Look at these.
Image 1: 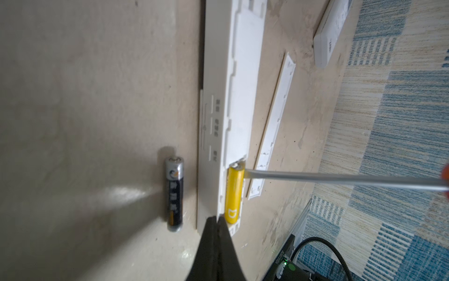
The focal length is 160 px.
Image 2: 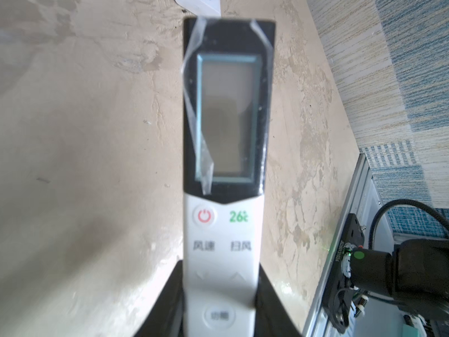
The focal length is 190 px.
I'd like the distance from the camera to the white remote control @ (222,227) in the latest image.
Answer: 2.6 in
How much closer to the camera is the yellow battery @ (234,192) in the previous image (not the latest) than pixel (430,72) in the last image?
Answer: 11.4 in
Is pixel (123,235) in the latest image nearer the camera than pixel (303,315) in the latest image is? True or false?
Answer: True
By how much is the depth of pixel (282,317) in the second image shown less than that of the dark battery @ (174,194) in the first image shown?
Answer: 1.0 in
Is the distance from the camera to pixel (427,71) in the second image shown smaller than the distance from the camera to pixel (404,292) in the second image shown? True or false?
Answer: False
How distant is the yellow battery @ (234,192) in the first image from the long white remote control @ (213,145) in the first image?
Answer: 1.2 in
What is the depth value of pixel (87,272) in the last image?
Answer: 4.7 in
